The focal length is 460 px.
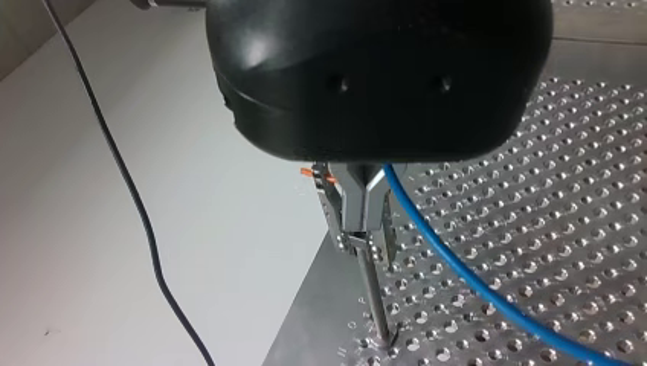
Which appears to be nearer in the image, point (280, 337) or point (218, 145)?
point (280, 337)

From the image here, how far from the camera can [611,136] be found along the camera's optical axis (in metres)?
0.387

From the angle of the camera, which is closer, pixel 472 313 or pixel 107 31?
pixel 472 313

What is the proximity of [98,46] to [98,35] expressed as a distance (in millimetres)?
108

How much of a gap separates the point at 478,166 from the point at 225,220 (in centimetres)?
102.9

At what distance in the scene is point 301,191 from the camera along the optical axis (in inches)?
53.22

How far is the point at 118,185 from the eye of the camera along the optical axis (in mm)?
1502

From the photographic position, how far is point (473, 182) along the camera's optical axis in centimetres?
38.3

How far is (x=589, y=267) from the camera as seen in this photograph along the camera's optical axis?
31.8 centimetres

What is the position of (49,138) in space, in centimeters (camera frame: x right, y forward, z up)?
(-105.4, 175.8, 22.5)

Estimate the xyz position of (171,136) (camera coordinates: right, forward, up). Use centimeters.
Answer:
(-55.1, 163.0, 21.4)

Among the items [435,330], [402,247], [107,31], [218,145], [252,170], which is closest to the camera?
[435,330]

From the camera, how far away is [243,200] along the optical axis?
1.363 m

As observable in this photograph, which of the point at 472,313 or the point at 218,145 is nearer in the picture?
the point at 472,313

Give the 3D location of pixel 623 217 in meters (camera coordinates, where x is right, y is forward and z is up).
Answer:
(0.214, 0.338, -0.014)

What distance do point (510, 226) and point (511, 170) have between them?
0.057 meters

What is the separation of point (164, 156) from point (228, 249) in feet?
1.651

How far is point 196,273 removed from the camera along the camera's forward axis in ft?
4.009

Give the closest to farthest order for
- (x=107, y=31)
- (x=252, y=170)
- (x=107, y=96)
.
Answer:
(x=252, y=170), (x=107, y=96), (x=107, y=31)

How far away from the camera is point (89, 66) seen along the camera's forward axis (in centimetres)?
205.8

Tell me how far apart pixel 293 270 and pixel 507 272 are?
89.1cm

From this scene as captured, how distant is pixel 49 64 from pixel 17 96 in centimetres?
22.8

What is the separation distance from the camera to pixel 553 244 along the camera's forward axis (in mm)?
334
